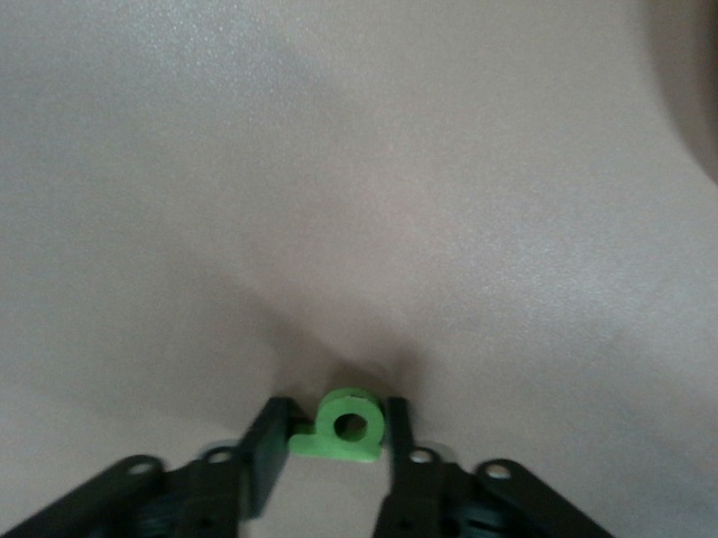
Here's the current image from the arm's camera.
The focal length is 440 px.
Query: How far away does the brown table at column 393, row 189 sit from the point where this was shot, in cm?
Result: About 14.2 centimeters from the camera.
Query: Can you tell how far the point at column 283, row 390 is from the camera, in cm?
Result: Approximately 15.4 centimeters.
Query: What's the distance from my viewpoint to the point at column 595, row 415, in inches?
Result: I'd estimate 6.2 inches.
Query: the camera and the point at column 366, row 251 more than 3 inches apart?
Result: Yes
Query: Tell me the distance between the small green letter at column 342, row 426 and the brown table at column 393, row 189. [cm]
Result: roughly 8.4 centimeters
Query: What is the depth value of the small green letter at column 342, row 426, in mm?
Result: Around 153 millimeters.
